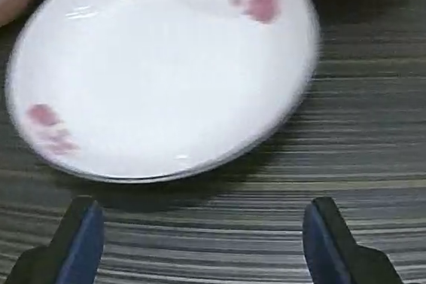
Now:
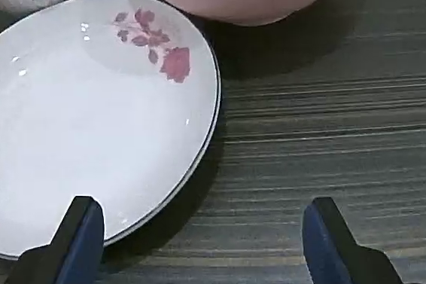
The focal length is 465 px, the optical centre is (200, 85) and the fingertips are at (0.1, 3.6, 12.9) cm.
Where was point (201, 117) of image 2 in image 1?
[294, 56]
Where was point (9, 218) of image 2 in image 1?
[99, 148]
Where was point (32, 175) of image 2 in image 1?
[121, 108]
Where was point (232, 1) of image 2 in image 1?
out of view
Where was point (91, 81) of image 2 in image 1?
[178, 21]
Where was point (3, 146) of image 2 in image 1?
[89, 81]
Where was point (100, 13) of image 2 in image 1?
out of view
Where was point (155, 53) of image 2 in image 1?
out of view
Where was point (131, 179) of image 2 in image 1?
[221, 113]
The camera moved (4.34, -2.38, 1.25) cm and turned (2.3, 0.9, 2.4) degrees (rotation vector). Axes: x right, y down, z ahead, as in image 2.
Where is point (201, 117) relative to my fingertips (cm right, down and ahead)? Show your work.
Match in image 1: (294, 56)
Lens distortion: small
Without the rotation = (294, 56) rotated by (-2.3, -0.9, -2.4) degrees = (285, 71)
Disparity in x = 285 − 201 = 84 px
Pixels from centre = 285 − 200 = 85 px
Depth = (focal length × move right − pixels from centre × move ahead) ÷ disparity = (465 × 4.34 − 85 × 1.25) ÷ 84 = (2018.1 − 106.25) ÷ 84 = 1911.85 ÷ 84 = 22.8 cm
Right of the camera = (x − centre x) × depth ÷ focal length = (201 − 200) × 22.8 ÷ 465 = 0.0 cm
Down from the camera = (y − centre y) × depth ÷ focal length = (117 − 85) × 22.8 ÷ 465 = 1.6 cm
From the fingertips = (right, down, depth) − fingertips = (0.0, 1.6, 22.8) − (0.1, 3.6, 12.9) = (-0.1, -2.0, 9.9) cm
Between the fingers? no
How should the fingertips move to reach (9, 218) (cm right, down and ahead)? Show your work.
Match in image 1: (99, 148)
Lens distortion: too large to triangulate
Depth ≈ 21.4 cm
Right of the camera ≈ -9.6 cm
Down from the camera ≈ 6.7 cm
From the fingertips = (right, down, depth) − fingertips = (-9.6, 6.7, 21.4) − (0.1, 3.6, 12.9) = (-9.7, 3.1, 8.5) cm
Between the fingers? no
